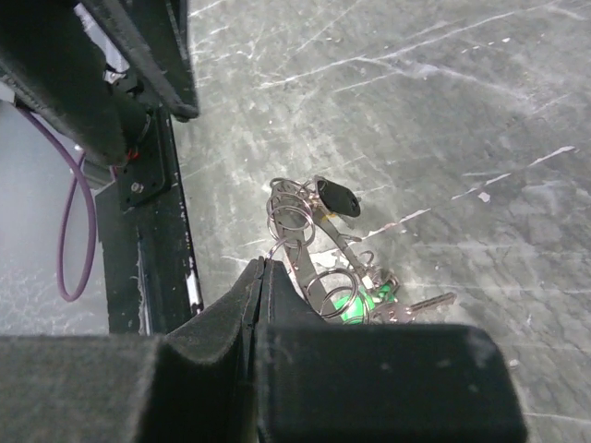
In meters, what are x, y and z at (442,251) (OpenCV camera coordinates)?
(0.105, 0.021, 0.289)

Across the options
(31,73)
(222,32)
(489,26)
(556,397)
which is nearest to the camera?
(31,73)

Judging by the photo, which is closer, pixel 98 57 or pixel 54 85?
pixel 54 85

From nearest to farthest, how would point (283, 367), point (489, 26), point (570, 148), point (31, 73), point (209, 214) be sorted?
point (283, 367) → point (31, 73) → point (570, 148) → point (489, 26) → point (209, 214)

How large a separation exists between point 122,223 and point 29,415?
456 millimetres

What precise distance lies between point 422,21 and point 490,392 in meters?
0.381

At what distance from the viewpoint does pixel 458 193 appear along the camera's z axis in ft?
0.971

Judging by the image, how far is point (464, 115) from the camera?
31.0cm

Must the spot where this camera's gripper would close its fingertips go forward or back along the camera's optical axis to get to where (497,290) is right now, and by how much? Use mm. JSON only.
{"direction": "forward", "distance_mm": 119}

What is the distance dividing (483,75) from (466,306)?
6.99 inches

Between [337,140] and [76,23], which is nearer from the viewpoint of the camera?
[76,23]

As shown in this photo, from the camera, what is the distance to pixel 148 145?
45.5cm

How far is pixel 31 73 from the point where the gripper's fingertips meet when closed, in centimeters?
10.4

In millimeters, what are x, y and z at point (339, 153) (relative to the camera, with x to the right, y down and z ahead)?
(38, -59, 351)

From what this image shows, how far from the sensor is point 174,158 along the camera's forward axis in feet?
1.456

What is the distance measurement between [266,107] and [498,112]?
0.211 meters

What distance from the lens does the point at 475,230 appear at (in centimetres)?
28.4

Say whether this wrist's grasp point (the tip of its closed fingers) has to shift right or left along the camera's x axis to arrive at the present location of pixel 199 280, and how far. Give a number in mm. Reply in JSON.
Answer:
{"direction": "left", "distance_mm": 83}

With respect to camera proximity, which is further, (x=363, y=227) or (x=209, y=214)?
(x=209, y=214)

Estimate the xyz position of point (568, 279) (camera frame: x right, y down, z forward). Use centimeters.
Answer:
(16.9, 3.6, 25.2)

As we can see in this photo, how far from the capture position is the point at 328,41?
391mm

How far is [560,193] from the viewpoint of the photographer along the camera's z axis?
0.875ft

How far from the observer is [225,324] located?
0.086 metres

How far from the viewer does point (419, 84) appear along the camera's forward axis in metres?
0.334

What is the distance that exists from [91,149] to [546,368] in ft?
0.894

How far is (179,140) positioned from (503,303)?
35.7 centimetres

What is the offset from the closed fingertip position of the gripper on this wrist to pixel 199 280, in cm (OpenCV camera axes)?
(-8.2, 3.8, 23.4)
